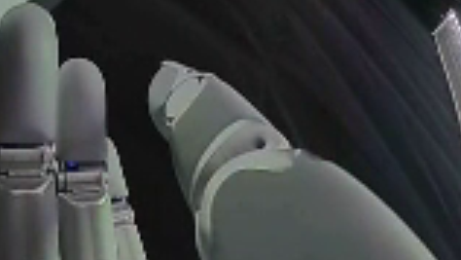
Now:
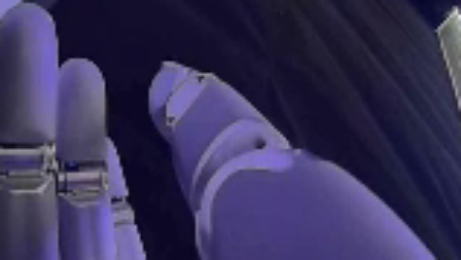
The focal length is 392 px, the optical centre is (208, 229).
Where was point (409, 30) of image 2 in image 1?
[406, 33]
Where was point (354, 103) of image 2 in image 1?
[350, 108]
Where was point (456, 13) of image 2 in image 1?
[453, 15]
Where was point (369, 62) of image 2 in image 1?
[365, 66]
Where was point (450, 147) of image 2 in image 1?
[448, 149]
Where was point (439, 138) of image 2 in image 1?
[436, 141]
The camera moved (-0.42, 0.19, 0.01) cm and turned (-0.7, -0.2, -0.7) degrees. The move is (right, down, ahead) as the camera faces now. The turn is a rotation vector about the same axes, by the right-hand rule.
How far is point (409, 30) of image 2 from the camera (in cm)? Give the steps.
Match in image 1: (406, 33)
Lens distortion: too large to triangulate
Depth by eye ≈ 206.9 cm
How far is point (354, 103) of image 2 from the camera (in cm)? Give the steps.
Match in image 1: (350, 108)
Lens distortion: too large to triangulate
Depth by eye ≈ 124.7 cm
